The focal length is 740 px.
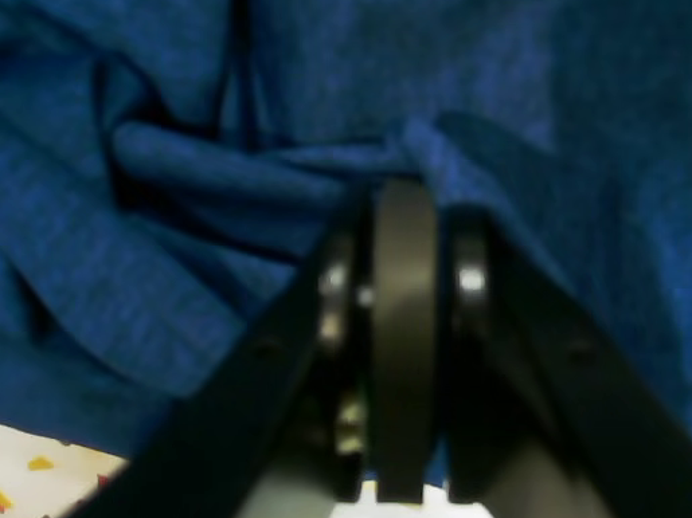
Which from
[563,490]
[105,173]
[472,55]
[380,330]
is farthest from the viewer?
[105,173]

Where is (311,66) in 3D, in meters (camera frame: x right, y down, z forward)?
(-0.005, -0.033, 0.129)

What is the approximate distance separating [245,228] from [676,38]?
0.085 meters

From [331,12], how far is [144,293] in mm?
65

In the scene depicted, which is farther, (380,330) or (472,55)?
(472,55)

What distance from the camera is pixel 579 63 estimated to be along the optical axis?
0.120m

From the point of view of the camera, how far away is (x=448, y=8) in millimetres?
120

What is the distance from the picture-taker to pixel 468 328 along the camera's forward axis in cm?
9.2

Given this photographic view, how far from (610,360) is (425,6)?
69mm

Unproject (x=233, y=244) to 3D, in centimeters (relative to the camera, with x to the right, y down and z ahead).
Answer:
(-2.2, -0.3, 14.9)

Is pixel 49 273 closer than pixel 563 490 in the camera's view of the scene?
No

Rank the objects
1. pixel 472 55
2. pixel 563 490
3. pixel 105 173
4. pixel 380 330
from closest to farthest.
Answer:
1. pixel 563 490
2. pixel 380 330
3. pixel 472 55
4. pixel 105 173

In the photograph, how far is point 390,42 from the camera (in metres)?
0.124

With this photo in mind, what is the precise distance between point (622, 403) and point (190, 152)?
0.095 m

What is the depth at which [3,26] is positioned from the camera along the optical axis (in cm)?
14.8

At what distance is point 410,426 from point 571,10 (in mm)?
72

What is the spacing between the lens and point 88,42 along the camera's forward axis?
0.144 metres

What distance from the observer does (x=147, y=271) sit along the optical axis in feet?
0.486

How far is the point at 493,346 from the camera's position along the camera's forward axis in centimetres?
8.7

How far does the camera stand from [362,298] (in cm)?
9.7

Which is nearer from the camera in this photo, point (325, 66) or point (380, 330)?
point (380, 330)

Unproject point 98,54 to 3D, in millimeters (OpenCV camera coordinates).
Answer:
(-45, -38, 144)

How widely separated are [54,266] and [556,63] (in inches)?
4.06
